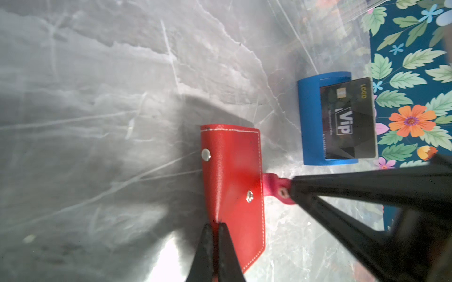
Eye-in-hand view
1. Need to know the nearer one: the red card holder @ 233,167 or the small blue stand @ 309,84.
The red card holder.
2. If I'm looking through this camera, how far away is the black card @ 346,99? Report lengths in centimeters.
Maybe 19.0 centimeters.
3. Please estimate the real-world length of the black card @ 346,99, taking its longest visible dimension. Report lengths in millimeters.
I make the black card @ 346,99 about 86 millimeters.
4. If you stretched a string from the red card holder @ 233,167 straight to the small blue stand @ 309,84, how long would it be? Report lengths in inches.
About 6.5 inches apart.
